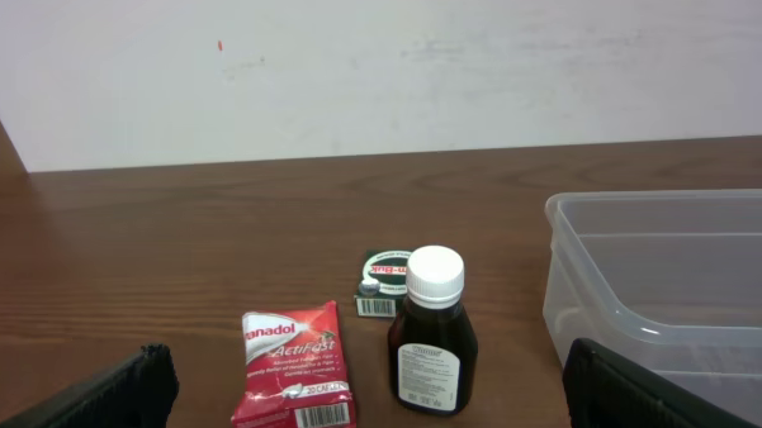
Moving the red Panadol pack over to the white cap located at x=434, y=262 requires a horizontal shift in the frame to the right.
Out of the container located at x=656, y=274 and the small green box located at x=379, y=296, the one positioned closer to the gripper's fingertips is the small green box.
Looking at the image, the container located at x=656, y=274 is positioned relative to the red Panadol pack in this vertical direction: up.
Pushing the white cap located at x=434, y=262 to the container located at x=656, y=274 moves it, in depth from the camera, farther
